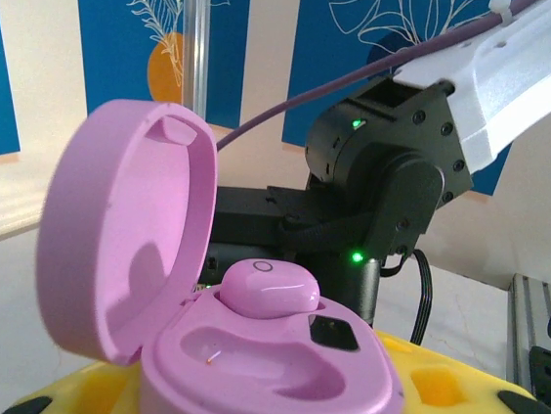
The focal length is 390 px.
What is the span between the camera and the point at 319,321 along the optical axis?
0.083m

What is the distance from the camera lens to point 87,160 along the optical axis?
0.061 meters

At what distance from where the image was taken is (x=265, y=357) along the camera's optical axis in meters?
0.070

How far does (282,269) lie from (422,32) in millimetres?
673

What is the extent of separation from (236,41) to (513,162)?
0.576 m

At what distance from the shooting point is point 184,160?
0.352ft

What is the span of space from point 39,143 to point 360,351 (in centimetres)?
68.8

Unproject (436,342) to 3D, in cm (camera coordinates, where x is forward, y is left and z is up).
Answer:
(49.3, -20.6, -17.3)

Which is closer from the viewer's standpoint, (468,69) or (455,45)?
(468,69)

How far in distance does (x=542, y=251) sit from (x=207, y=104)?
72.9 cm

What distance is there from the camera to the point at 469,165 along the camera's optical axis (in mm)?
197

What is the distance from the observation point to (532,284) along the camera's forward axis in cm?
65.5

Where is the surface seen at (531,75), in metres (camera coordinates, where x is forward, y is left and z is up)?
(0.190, -0.126, 0.064)

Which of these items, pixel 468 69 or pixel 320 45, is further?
pixel 320 45

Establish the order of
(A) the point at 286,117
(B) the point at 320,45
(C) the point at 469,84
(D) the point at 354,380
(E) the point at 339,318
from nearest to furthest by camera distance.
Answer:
(D) the point at 354,380 < (E) the point at 339,318 < (C) the point at 469,84 < (B) the point at 320,45 < (A) the point at 286,117

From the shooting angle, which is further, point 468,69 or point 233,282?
point 468,69

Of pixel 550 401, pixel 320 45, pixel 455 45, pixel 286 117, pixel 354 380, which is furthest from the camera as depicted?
pixel 286 117

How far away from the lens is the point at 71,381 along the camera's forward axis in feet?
0.231

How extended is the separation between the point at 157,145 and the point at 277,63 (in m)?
0.747

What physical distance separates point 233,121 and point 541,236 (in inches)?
25.05

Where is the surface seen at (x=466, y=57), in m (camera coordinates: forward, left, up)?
(0.195, -0.096, 0.075)

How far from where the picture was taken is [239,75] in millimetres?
834

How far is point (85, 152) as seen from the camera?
0.204 ft
